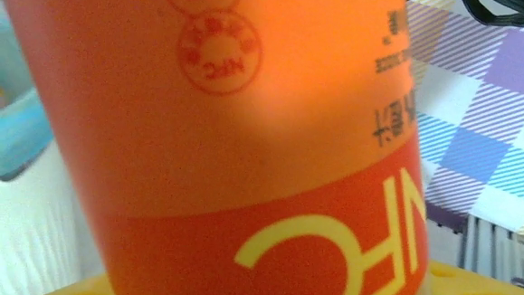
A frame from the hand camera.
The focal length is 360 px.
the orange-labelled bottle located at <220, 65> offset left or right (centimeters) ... left by 0.9
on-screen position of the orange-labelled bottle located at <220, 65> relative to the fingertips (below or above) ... above
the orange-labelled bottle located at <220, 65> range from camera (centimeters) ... 4.3
